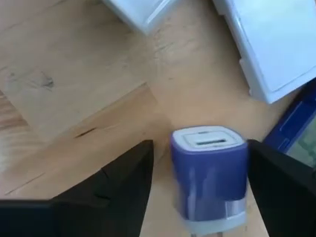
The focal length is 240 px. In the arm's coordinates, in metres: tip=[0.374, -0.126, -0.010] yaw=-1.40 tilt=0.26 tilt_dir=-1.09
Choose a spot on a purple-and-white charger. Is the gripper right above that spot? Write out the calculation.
Purple-and-white charger: at (209, 171)
Spot straight below the gripper: (201, 148)
Error right in the picture ≈ -0.006 m, after correcting for the viewing angle (in raw pixels, the point is right of the landing spot)
Error up in the picture ≈ 0.002 m
Picture right, in the arm's axes = (cos(yaw), sin(yaw)) = (cos(-1.40), sin(-1.40)) = (0.170, -0.985)
Picture up, in the arm's axes = (-sin(yaw), cos(yaw)) = (0.985, 0.170)
Move = error right * picture right + error up * picture up = -0.006 * (0.170, -0.985) + 0.002 * (0.985, 0.170) = (0.001, 0.006) m
New position = tip + move = (0.374, -0.126) + (0.001, 0.006) = (0.375, -0.120) m
Distance to move = sqrt(0.001^2 + 0.006^2) = 0.006 m
Lined up (within 0.02 m)? 0.006 < 0.02, so yes
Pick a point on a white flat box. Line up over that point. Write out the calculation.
White flat box: at (268, 26)
Spot straight below the gripper: (201, 148)
Error right in the picture ≈ 0.021 m
Error up in the picture ≈ 0.052 m
Picture right, in the arm's axes = (cos(yaw), sin(yaw)) = (cos(-1.40), sin(-1.40)) = (0.170, -0.985)
Picture up, in the arm's axes = (-sin(yaw), cos(yaw)) = (0.985, 0.170)
Move = error right * picture right + error up * picture up = 0.021 * (0.170, -0.985) + 0.052 * (0.985, 0.170) = (0.055, -0.012) m
New position = tip + move = (0.374, -0.126) + (0.055, -0.012) = (0.429, -0.138) m
Distance to move = sqrt(0.055^2 + (-0.012)^2) = 0.056 m
Lined up before moving (within 0.02 m)? 0.056 >= 0.02, so no
